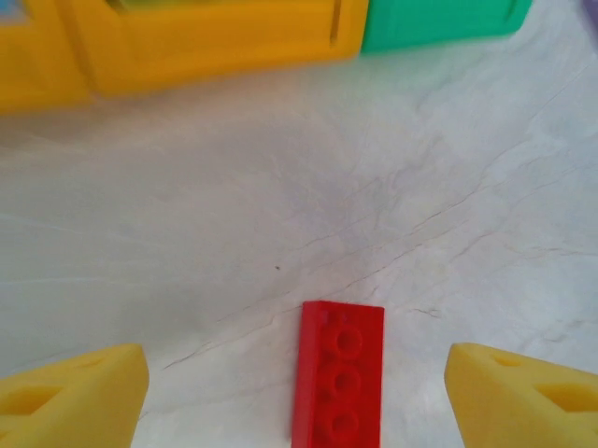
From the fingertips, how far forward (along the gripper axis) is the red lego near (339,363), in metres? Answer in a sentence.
The along-axis distance from the fingertips to the red lego near (339,363) works out to 0.043 metres.
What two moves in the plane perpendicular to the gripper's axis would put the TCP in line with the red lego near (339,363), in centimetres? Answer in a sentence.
To center the red lego near (339,363) on the tool axis, the gripper moves 1.8 centimetres right and 4.6 centimetres down.
